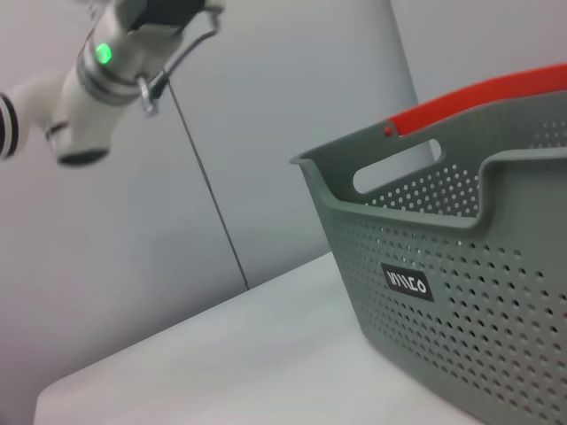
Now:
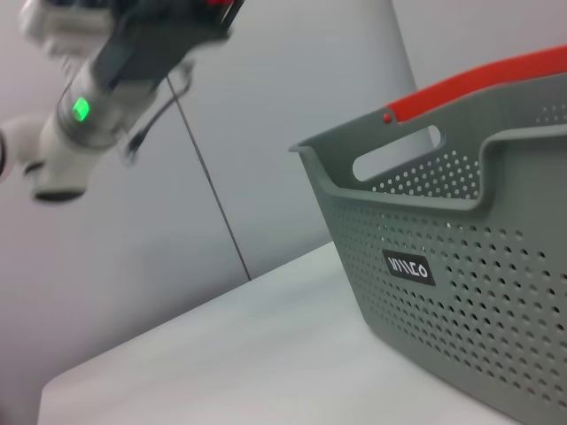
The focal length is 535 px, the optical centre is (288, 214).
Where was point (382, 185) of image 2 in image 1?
[382, 198]
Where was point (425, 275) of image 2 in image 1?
[424, 291]
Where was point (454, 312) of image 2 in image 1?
[452, 329]
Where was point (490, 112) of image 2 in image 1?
[490, 126]
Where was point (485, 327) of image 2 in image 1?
[483, 344]
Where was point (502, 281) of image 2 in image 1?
[501, 299]
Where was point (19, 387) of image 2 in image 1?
[16, 393]
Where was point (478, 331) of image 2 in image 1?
[476, 348]
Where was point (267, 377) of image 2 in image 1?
[265, 389]
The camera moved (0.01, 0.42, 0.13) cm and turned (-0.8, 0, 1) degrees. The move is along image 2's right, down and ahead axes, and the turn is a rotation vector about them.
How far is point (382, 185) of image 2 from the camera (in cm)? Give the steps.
Match in image 1: (382, 198)
Lens distortion: small
Corrected for the turn = (382, 198) rotated by (0.8, 0, -1) degrees = (382, 189)
Disparity in y = 189 - 185 = 4 px, too small to triangulate
Depth ≈ 57.0 cm
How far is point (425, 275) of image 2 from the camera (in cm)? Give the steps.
Match in image 1: (424, 291)
Lens distortion: small
Corrected for the turn = (424, 291) rotated by (0.8, 0, -1) degrees = (425, 281)
Disparity in y = 281 - 275 = 6 px, too small to triangulate
Depth ≈ 36.3 cm
